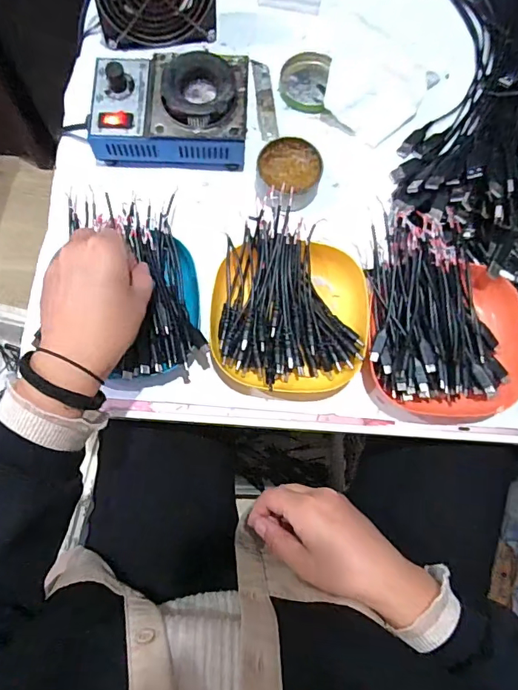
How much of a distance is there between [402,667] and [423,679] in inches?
0.55

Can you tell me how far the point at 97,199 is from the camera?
16.45 inches

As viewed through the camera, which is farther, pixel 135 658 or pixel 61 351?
pixel 61 351

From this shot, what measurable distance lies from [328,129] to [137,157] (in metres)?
0.198

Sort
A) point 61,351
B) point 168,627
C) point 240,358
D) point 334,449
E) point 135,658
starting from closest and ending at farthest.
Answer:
point 135,658
point 168,627
point 61,351
point 240,358
point 334,449

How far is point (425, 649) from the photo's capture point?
1.013 feet

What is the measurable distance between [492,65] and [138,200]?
39.6 cm

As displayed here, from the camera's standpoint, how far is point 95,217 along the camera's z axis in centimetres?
41.8

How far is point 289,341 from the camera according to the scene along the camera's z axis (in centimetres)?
41.6

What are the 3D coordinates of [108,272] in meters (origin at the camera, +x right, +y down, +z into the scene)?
(-0.105, -0.050, 0.323)

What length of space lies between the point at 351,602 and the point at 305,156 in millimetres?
401

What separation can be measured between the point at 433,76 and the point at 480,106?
61 mm

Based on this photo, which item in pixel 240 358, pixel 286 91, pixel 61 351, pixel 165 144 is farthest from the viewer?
pixel 286 91

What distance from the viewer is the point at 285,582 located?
0.363 meters

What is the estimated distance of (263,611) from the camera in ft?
0.954

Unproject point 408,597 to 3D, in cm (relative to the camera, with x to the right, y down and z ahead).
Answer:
(10.9, 18.4, 32.9)

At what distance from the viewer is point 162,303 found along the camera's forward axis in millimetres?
415

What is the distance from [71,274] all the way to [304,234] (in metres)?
0.213

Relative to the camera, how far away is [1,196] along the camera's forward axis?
1035mm

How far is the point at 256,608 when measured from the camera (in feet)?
0.958

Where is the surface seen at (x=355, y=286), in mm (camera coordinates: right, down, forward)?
(89, -53, 447)

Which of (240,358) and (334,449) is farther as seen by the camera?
(334,449)

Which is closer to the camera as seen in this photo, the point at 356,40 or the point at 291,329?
the point at 291,329
